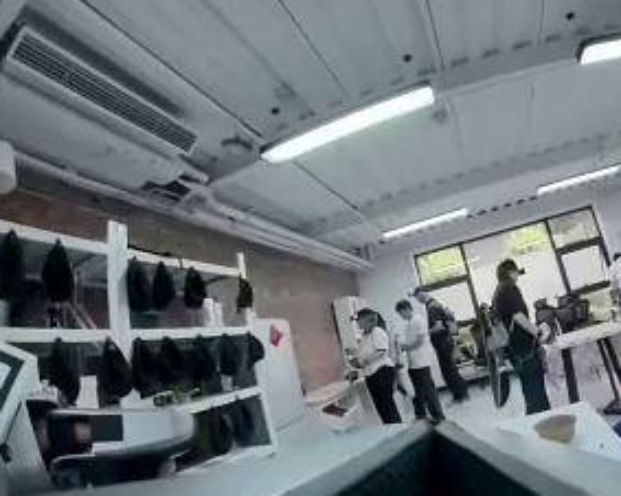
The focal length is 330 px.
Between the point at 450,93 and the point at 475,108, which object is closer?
the point at 450,93

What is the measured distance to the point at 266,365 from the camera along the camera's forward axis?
98.98 inches

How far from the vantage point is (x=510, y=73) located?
1813 millimetres

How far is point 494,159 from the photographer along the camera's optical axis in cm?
346.7

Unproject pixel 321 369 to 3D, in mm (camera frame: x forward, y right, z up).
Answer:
(4245, 86, -1569)

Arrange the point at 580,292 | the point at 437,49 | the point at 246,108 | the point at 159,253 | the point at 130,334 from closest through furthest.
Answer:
1. the point at 130,334
2. the point at 437,49
3. the point at 246,108
4. the point at 159,253
5. the point at 580,292

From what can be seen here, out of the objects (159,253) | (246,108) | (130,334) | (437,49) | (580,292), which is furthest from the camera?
(580,292)

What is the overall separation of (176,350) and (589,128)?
14.318ft

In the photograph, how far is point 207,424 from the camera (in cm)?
184.7

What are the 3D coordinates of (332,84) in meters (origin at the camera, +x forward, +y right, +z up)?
(2.278, 0.102, 1.149)

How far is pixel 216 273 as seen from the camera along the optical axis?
8.080ft

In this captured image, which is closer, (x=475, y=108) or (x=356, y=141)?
(x=475, y=108)

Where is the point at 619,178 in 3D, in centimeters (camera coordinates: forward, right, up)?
(340.0, 438.1, 114.2)

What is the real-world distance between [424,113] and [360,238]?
105.90 inches

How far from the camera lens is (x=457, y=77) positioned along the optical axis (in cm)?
200.4

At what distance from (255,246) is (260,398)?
6.668 ft

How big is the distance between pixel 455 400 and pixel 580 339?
2.605m

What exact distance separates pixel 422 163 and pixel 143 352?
3.107 m

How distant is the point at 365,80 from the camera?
2240 millimetres

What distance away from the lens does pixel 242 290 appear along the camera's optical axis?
2426 mm

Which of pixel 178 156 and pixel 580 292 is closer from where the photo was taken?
pixel 178 156

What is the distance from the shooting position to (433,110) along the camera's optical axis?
2.615 meters

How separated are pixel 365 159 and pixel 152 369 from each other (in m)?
2.608
